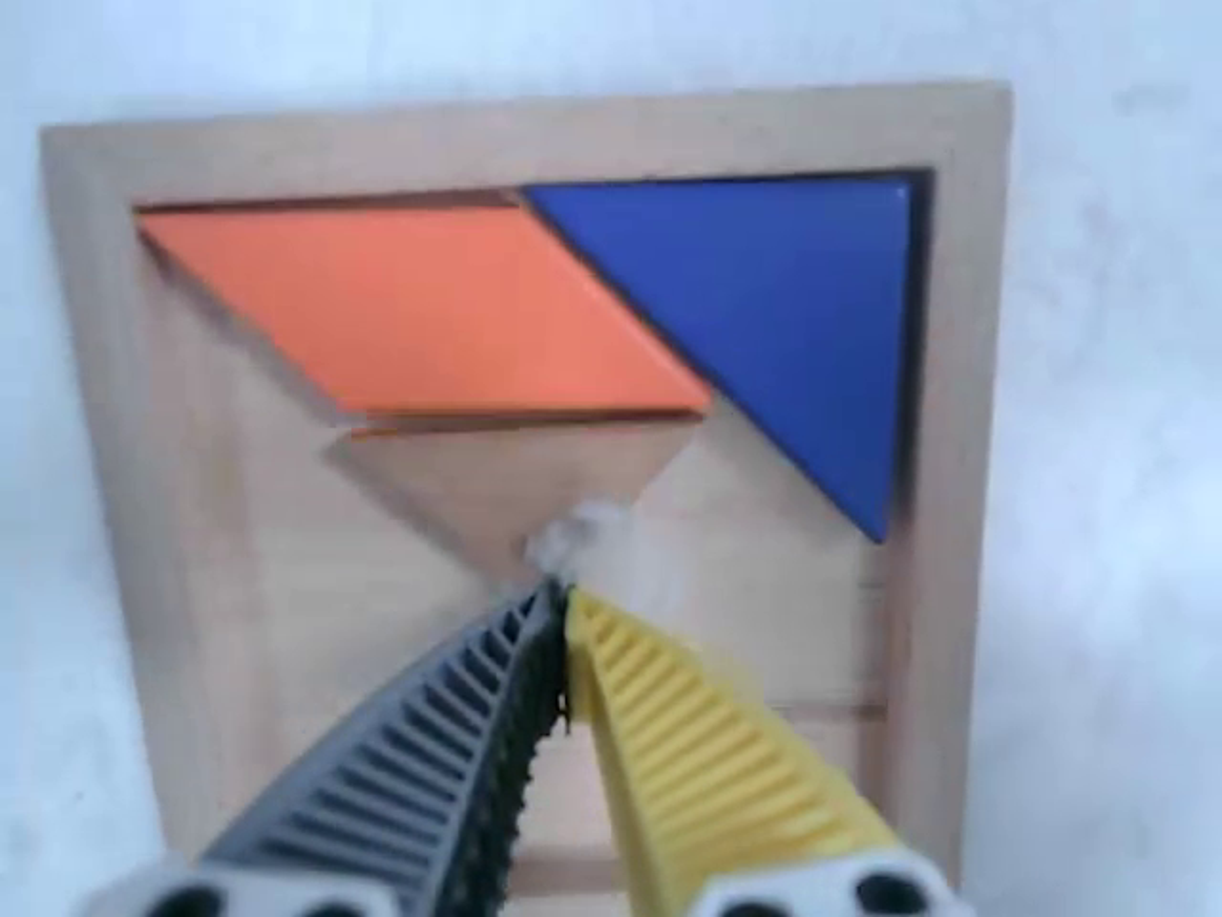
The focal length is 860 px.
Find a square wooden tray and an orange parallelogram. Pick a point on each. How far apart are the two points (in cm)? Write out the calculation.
Square wooden tray: at (146, 478), depth ≈ 12.2 cm
Orange parallelogram: at (411, 304), depth ≈ 10.8 cm
Difference in the image plane ≈ 4.6 cm
Depth difference = 12.2 − 10.8 = 1.4 cm
Total distance = √(difference in the image plane² + depth difference²) = √(4.6² + 1.4²) = 4.8 cm
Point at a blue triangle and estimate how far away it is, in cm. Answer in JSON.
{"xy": [781, 325], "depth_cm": 10.9}
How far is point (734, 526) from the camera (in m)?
0.124
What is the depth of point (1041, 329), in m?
0.118
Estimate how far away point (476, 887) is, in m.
0.083
